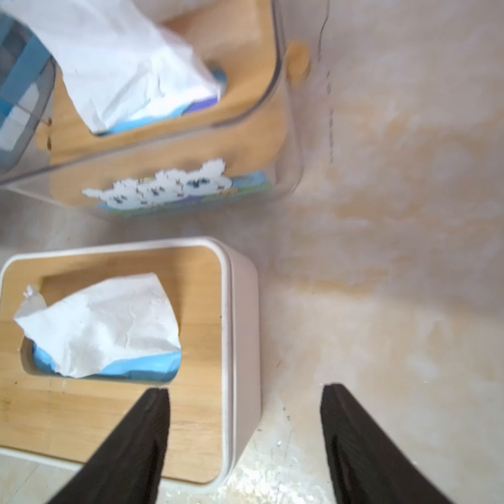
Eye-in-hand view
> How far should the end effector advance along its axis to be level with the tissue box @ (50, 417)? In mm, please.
Along where the gripper points, the separation between its tips and the tissue box @ (50, 417) is 47 millimetres.
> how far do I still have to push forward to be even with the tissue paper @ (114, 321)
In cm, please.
To be level with the tissue paper @ (114, 321), the gripper must still advance 5.1 centimetres.
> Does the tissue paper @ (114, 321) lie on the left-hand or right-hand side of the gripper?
The tissue paper @ (114, 321) lies to the gripper's left.
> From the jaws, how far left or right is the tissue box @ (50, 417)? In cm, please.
Lining my fingers up with the tissue box @ (50, 417) takes a sideways move of 11.9 centimetres to the left.
